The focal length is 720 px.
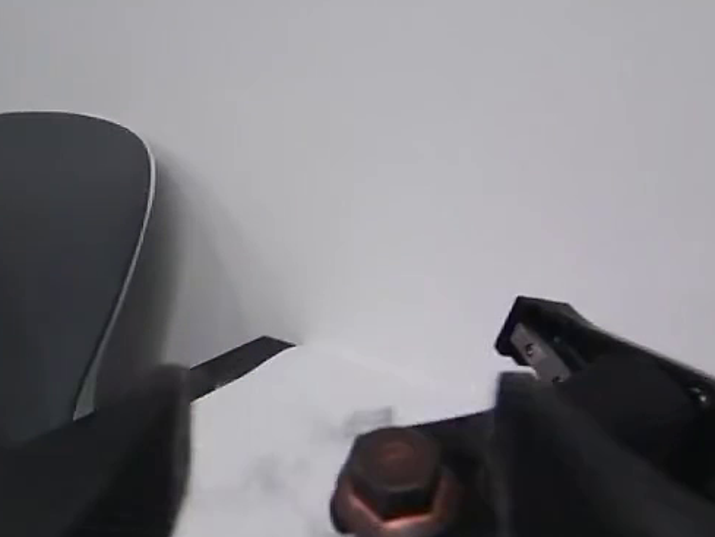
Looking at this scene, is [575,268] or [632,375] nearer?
[632,375]

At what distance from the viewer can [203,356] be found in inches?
39.38

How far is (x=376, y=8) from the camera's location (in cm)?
76.3

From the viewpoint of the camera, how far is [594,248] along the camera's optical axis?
0.709 m

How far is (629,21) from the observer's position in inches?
25.71

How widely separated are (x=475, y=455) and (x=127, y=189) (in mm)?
865

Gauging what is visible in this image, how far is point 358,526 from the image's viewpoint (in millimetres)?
114

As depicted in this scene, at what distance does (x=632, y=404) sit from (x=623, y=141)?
57.1 cm

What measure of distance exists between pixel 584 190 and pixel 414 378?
274 mm

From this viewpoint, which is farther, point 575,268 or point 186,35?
point 186,35

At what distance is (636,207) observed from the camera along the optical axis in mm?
683

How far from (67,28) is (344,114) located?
46.1 centimetres

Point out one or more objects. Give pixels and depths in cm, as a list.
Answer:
- copper bolt (396,485): 11.3 cm

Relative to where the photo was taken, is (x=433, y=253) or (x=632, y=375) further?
(x=433, y=253)

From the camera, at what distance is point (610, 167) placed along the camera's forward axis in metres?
0.688

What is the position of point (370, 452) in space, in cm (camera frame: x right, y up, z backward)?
(0.2, -3.0, -11.9)

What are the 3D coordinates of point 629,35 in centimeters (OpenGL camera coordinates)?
(24.5, 21.0, -65.6)

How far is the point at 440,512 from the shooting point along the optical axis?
0.113 metres
